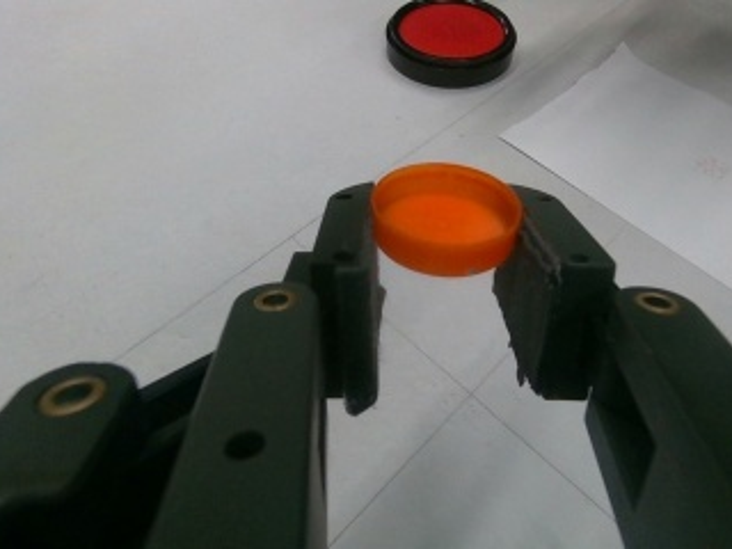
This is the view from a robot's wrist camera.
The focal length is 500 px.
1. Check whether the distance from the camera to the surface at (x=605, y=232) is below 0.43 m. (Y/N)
Y
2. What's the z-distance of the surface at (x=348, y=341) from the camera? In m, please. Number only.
0.086
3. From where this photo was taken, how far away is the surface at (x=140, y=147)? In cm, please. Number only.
23.2
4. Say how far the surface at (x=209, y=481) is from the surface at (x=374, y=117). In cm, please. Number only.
21.1
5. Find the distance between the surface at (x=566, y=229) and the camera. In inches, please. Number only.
3.6
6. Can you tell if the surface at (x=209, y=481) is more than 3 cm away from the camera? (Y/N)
Y
